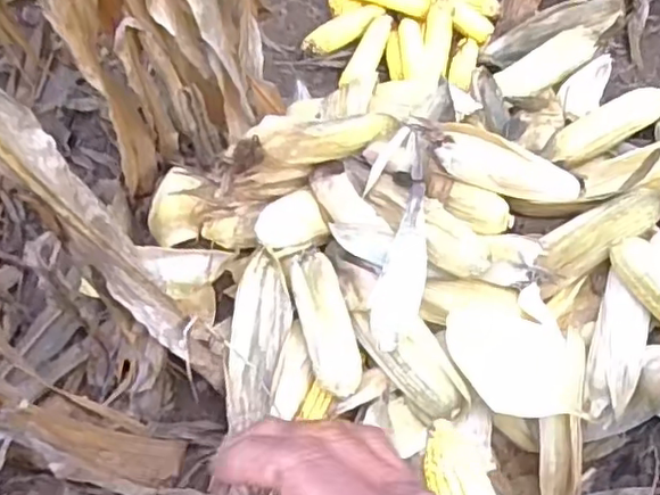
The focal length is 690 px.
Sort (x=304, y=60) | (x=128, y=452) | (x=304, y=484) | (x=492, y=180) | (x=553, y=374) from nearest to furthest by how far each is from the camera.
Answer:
(x=304, y=484) → (x=128, y=452) → (x=553, y=374) → (x=492, y=180) → (x=304, y=60)

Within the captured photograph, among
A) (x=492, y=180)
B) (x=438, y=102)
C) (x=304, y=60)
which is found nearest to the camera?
(x=492, y=180)

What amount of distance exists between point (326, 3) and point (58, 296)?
88.4cm

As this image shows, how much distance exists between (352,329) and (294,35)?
710 millimetres

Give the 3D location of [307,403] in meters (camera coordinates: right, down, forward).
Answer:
(-0.026, 0.194, 0.870)

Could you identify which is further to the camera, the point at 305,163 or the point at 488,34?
the point at 488,34

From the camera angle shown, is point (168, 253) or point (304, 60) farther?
point (304, 60)

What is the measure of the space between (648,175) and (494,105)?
0.322 meters

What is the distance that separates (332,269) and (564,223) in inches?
12.49

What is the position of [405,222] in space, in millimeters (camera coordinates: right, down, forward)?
(98, -32, 883)

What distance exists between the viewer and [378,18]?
133.5 cm

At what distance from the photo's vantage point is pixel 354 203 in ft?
3.181

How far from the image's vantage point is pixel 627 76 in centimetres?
116.3

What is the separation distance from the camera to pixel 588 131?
102.4 centimetres

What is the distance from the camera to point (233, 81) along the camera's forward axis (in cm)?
93.5

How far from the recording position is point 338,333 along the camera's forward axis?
34.09 inches

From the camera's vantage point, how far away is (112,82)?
98.1 centimetres

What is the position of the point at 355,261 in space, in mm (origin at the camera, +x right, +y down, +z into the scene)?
(36, 18, 935)

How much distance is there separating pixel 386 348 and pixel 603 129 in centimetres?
50.8

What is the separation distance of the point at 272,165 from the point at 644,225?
1.640ft

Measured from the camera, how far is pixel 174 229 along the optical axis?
98.3cm

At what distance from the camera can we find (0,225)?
1.221 meters

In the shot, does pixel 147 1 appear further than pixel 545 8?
No
